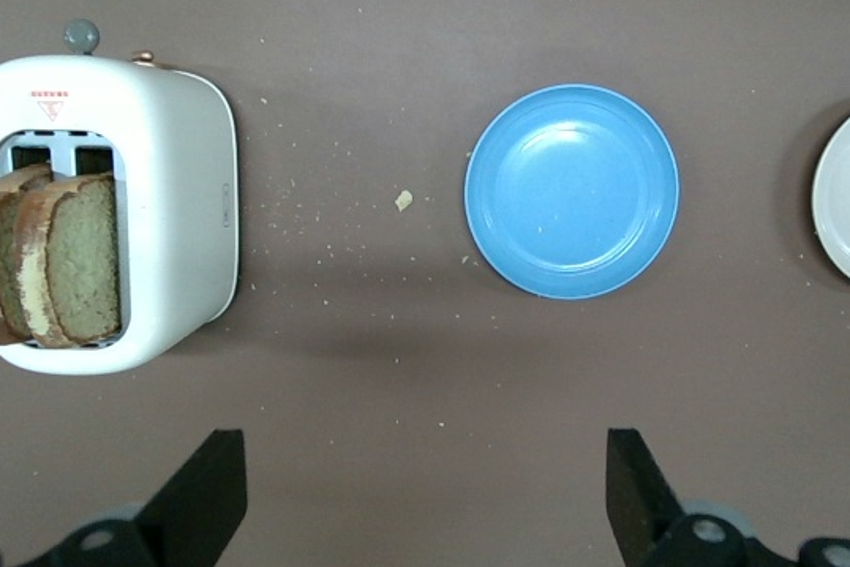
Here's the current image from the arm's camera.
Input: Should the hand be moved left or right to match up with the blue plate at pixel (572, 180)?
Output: right
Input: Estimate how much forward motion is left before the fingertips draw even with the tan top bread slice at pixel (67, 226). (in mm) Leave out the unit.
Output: 209
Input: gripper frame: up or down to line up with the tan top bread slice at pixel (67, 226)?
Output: up
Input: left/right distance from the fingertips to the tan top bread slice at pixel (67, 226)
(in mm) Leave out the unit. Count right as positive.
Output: -233
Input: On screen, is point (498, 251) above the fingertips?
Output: yes
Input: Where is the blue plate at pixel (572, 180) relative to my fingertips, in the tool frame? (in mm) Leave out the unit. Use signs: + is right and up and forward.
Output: (109, 54, 420)
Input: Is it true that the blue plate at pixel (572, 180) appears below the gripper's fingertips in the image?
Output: no
